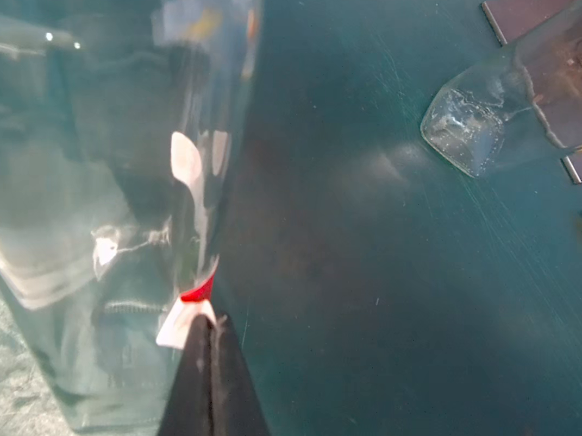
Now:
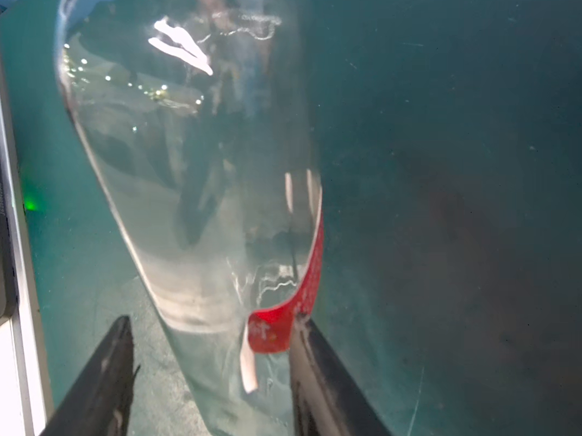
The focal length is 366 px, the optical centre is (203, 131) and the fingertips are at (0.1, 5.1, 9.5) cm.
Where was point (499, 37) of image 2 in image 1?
[292, 17]
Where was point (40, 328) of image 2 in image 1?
out of view
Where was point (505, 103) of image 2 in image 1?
[296, 71]
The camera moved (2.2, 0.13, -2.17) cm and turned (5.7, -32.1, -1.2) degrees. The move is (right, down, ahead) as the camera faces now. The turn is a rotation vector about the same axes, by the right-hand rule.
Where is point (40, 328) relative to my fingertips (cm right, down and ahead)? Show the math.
Match in image 1: out of view, so can't triangulate
Estimated depth ≈ 27.5 cm
Right of the camera ≈ -12.3 cm
Down from the camera ≈ 13.9 cm
Offset = (right, down, depth) - fingertips = (-12.3, 13.9, 27.5) - (0.1, 5.1, 9.5) = (-12.4, 8.8, 18.0) cm
Between the fingers? no
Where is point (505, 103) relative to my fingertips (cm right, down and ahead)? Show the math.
Match in image 1: (296, 71)
Lens distortion: small
Without the rotation = (296, 71) rotated by (-5.7, 32.1, 1.2) degrees = (584, 98)
Shift in x = 584 - 505 = 79 px
Pixels from centre = 584 - 203 = 381 px
Depth = (focal length × move right - pixels from centre × move ahead) / shift = (366 × 2.2 - 381 × (-2.17)) / 79 = (805.2 - (-826.77)) / 79 = 1631.97 / 79 = 20.7 cm
Right of the camera ≈ 17.1 cm
Down from the camera ≈ -1.4 cm
Offset = (right, down, depth) - fingertips = (17.1, -1.4, 20.7) - (0.1, 5.1, 9.5) = (17.0, -6.5, 11.2) cm
Between the fingers? no
